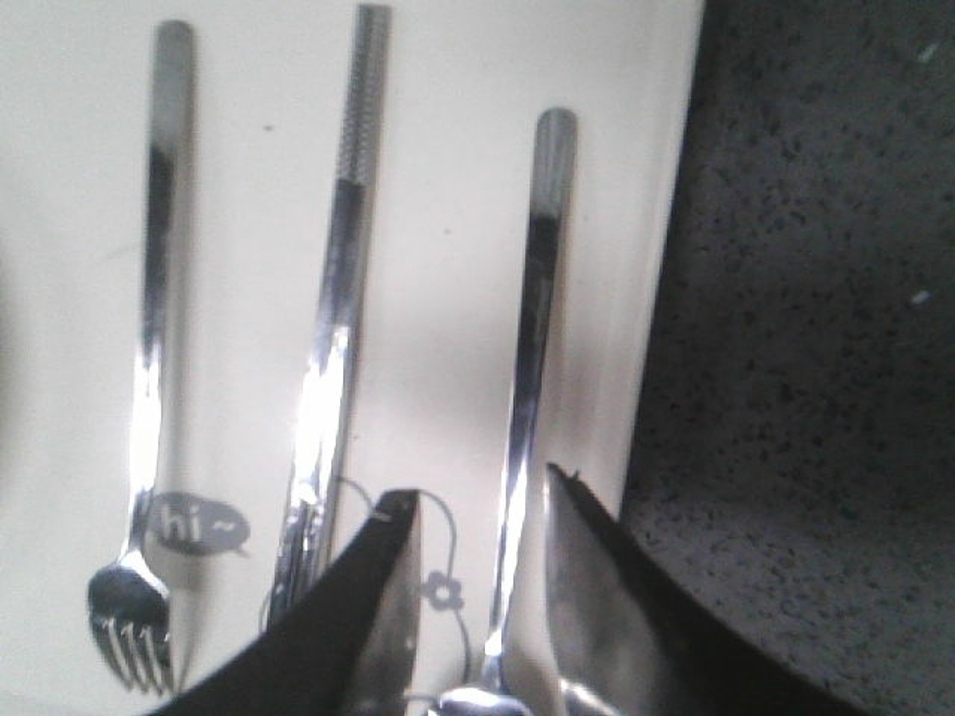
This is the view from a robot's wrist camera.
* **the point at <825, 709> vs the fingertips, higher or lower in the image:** Lower.
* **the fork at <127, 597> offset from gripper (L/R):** Left by 4 in.
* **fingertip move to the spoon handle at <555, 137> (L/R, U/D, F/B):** Right by 1 in; up by 2 in; forward by 3 in.
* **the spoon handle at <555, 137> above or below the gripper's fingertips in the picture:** Above.
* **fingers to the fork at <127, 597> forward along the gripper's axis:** 3 in.
